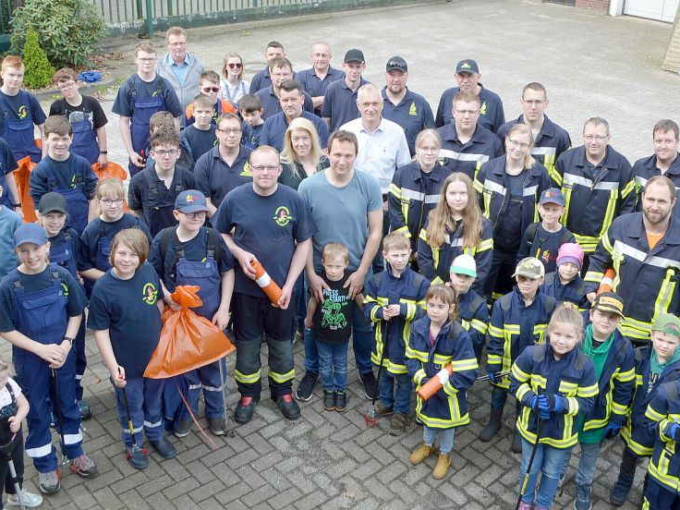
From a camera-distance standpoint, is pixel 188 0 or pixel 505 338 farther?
pixel 188 0

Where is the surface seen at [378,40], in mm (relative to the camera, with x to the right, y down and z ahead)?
(895, -4999, 18338)

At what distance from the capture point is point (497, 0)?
76.0ft

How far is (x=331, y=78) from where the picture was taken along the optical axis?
9.48 metres

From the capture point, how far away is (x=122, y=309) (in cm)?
546

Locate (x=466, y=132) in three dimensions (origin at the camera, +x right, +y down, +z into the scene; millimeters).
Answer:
(1170, -1136, 7268)

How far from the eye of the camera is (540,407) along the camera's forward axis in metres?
5.00

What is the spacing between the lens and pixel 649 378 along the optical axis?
5531 millimetres

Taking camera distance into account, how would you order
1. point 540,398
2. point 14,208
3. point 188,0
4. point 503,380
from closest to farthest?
point 540,398
point 503,380
point 14,208
point 188,0

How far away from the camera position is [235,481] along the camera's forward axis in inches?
224

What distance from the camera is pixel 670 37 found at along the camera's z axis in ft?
59.3

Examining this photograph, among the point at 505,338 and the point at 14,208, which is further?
the point at 14,208

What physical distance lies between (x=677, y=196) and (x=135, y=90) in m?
5.60

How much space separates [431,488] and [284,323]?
1693mm

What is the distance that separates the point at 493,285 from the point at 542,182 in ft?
3.40

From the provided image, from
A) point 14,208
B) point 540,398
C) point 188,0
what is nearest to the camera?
point 540,398

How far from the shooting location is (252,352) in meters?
6.25

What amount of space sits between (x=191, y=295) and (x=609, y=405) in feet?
9.95

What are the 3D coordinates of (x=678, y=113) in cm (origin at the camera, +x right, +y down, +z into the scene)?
(616, -258, 1405)

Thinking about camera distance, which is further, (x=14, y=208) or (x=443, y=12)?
(x=443, y=12)

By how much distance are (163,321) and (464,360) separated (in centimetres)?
217

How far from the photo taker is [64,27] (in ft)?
46.5

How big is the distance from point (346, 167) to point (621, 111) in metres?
9.45
